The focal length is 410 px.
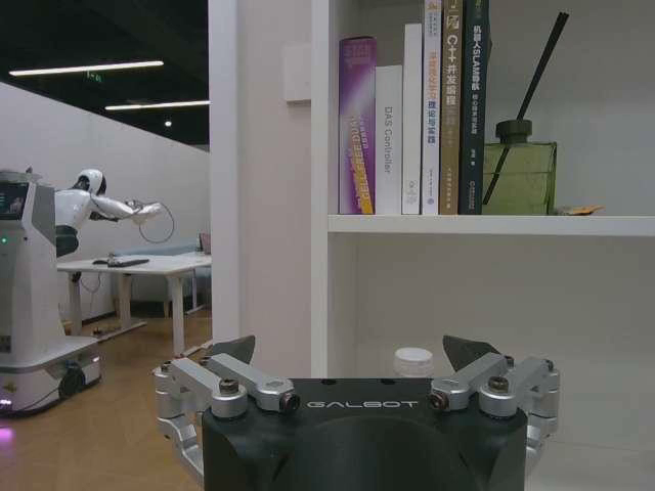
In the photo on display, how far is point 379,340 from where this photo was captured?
2.160 feet

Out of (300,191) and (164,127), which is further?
(164,127)

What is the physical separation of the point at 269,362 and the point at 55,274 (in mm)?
2151

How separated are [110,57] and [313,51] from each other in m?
6.697

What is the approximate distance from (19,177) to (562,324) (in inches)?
101.08

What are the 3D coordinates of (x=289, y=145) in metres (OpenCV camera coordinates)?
(-0.063, -0.176, 0.669)

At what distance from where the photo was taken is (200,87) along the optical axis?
5.999 metres

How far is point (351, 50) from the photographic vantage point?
45.6 centimetres

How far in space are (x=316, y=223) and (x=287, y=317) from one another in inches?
12.28

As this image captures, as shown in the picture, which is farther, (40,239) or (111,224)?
(111,224)

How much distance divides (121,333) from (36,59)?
4.661 m

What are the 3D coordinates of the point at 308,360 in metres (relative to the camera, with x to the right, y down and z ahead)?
(-0.032, 0.188, 0.690)

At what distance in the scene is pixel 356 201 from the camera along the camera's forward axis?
0.469m

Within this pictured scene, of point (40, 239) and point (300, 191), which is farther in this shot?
point (40, 239)

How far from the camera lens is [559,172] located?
585 millimetres

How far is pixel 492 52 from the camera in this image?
591 mm

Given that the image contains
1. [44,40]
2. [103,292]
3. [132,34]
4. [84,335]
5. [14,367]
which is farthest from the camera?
[44,40]

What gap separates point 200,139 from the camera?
20.029ft

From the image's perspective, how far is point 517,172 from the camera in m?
0.483

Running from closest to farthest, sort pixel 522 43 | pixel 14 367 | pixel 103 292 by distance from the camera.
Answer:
1. pixel 522 43
2. pixel 14 367
3. pixel 103 292

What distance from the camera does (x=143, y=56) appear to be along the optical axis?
5.784 metres

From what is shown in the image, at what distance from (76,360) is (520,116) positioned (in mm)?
2709

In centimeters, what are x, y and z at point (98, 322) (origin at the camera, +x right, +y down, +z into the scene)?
(-214.5, 67.3, 375.1)
